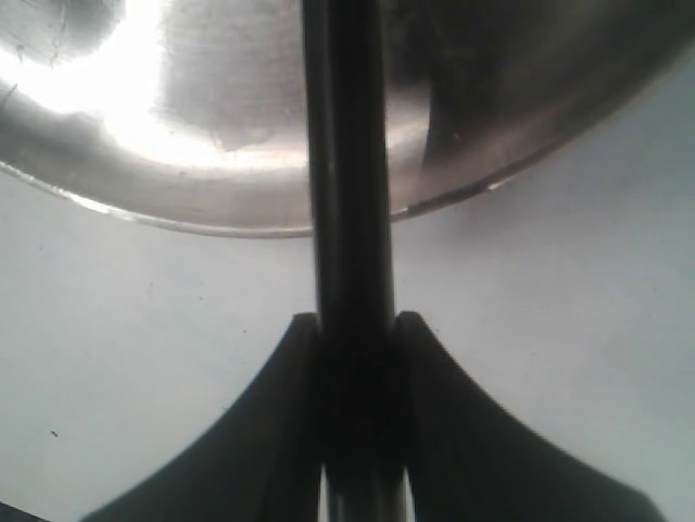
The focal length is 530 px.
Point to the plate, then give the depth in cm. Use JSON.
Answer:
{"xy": [164, 163], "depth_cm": 15.2}

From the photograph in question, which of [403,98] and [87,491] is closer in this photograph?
[403,98]

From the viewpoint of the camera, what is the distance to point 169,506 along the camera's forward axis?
0.061m

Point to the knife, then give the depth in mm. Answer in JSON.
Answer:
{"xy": [348, 163], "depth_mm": 104}

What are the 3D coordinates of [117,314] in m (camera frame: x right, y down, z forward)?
(-0.084, 0.029, 0.198)

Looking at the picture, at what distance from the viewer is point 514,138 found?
0.136m

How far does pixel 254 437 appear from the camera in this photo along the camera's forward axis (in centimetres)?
7.5

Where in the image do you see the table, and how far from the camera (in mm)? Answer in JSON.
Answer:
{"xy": [142, 360], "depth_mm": 206}

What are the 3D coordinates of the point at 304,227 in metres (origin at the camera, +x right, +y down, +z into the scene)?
(-0.012, -0.002, 0.152)

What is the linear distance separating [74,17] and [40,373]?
15.0 cm

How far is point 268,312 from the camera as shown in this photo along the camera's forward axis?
0.184 metres

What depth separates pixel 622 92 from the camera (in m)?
0.127

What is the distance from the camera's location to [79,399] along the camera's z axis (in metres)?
0.223

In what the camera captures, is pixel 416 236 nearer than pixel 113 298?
Yes

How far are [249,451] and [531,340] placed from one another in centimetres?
11.9

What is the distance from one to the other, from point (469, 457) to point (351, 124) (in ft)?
0.208

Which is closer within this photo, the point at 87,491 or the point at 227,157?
the point at 227,157

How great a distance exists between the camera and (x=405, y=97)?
0.446ft

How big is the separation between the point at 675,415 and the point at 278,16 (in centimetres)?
16.6

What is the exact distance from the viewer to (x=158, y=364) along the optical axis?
205 millimetres
